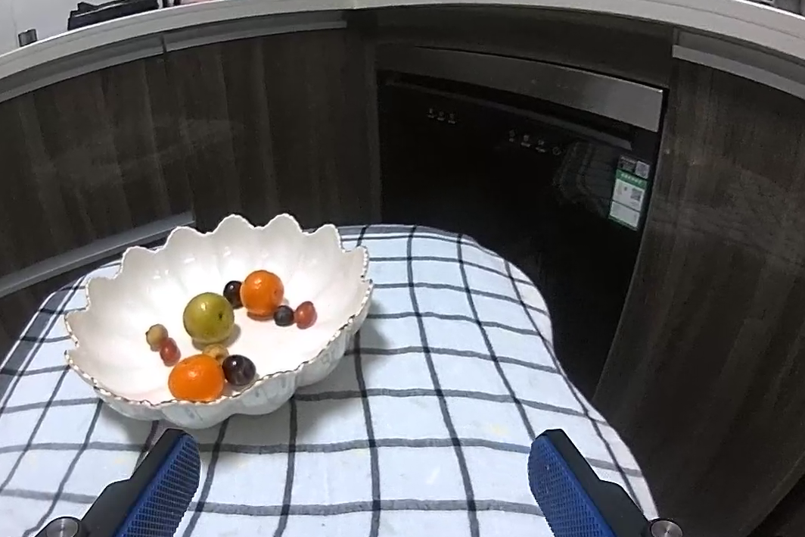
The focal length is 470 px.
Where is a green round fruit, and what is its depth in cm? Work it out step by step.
Location: (207, 316)
Endpoints: (182, 318), (234, 318)
Span in the image = 234 - 182 = 52 px
Actual span ≈ 4.8 cm
Depth = focal length * actual span / span in the image = 470 * 4.8 / 52 = 43.4 cm
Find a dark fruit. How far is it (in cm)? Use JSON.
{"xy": [237, 368], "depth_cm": 36.8}
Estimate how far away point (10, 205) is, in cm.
64.0
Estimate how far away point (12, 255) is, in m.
0.680
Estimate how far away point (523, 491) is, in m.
0.280
